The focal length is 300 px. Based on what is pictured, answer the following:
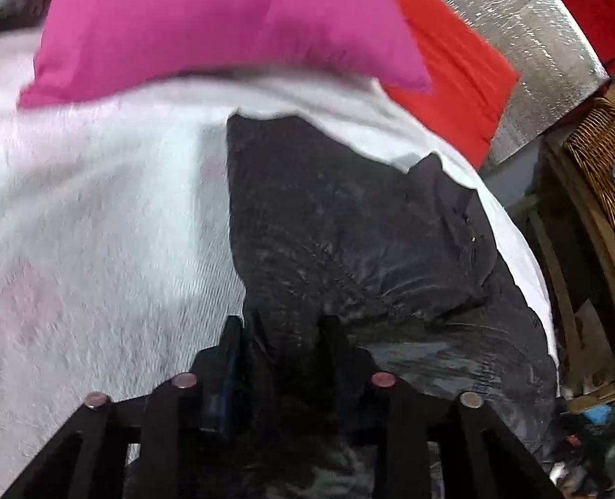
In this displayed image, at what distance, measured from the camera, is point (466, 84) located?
543 mm

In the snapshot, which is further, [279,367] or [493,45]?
[493,45]

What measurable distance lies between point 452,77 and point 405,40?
38.3 centimetres

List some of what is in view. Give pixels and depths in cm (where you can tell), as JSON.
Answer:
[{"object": "pink pillow", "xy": [219, 1], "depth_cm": 14.0}, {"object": "wicker basket", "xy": [608, 171]}, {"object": "large dark grey knitted garment", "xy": [351, 230], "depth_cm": 17.4}, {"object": "white fuzzy blanket", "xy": [59, 230], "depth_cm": 11.3}, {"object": "red cushion", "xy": [453, 59], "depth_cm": 51.8}]

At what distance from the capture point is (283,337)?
11.6 cm

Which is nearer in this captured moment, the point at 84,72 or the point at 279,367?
the point at 279,367

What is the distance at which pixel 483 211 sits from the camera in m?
0.371

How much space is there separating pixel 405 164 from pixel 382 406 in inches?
13.47

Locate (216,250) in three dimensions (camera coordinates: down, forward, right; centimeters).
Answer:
(0.1, 16.5, -5.2)

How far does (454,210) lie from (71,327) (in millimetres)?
379

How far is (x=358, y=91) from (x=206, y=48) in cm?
23.5

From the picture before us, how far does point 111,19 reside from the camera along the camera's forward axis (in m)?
0.118

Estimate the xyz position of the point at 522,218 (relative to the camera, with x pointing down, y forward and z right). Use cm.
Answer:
(-11.4, 91.1, 82.3)

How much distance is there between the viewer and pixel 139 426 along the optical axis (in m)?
0.060

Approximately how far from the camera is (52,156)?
124mm

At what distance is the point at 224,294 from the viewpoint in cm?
15.6

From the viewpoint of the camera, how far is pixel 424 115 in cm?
52.1

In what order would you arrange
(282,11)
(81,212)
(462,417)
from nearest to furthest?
1. (462,417)
2. (81,212)
3. (282,11)
